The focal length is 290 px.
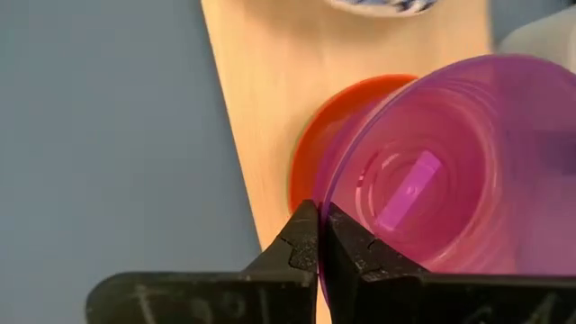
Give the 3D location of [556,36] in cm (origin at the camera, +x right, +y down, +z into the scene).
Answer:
(19.1, -9.1, 20.7)

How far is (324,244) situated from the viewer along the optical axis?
86 mm

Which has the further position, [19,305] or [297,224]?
[19,305]

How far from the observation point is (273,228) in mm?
204

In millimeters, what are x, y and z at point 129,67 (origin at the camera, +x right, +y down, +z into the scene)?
(-125, -74, 224)

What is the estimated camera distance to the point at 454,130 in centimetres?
13.1

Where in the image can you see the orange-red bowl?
(310,148)

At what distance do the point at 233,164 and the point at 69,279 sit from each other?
15.6cm

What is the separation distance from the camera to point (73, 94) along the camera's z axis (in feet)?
0.719

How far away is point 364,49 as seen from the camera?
204mm

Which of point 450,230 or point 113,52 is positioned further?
point 113,52

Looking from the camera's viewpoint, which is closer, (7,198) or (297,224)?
(297,224)

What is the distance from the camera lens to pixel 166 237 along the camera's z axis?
0.234 meters

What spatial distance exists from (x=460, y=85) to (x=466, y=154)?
0.109 ft

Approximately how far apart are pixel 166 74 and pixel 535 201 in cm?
24.7

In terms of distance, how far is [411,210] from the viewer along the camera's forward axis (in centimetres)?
13.7

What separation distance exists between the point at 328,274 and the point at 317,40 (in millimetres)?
163

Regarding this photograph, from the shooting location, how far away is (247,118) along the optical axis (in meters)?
0.196
